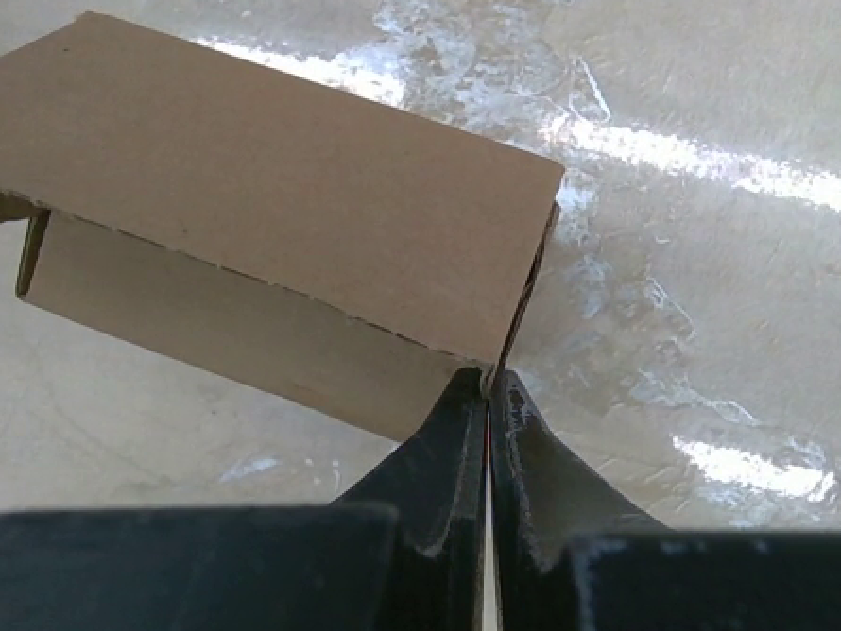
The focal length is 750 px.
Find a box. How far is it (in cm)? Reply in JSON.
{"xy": [331, 248], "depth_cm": 12.4}
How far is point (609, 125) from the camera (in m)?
0.25
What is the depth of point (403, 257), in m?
0.13
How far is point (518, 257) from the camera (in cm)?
13.2
